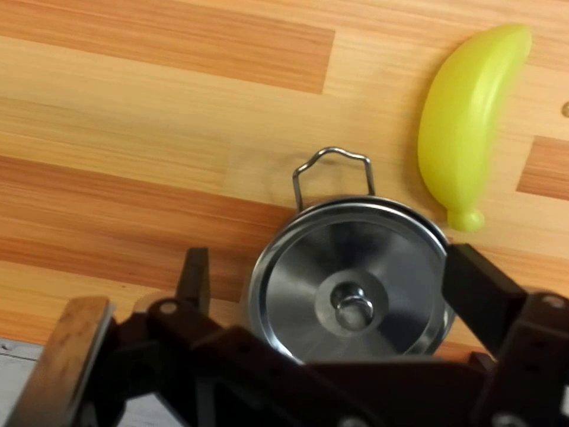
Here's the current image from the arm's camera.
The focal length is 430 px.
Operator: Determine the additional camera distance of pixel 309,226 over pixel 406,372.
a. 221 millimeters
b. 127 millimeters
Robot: b
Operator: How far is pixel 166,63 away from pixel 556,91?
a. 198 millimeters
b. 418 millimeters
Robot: a
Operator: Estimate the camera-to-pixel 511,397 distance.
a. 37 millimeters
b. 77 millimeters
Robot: b
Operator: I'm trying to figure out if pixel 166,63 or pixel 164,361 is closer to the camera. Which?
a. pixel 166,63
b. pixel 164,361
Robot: b
